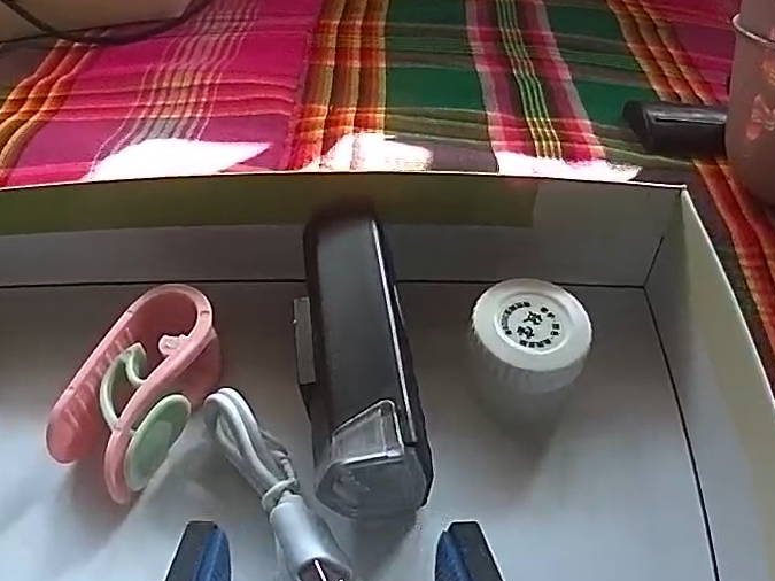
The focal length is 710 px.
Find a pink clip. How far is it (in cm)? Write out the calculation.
Pixel: (168, 324)
Endpoints: (92, 453), (205, 298)
Size in the image = √((205 − 92)² + (453 − 298)²) = 192 px
True size ≈ 4.3 cm
Distance = focal length × true size / size in the image = 710 × 4.3 / 192 = 15.9 cm
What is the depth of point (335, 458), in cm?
12.3
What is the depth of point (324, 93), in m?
0.25
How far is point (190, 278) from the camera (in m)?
0.18
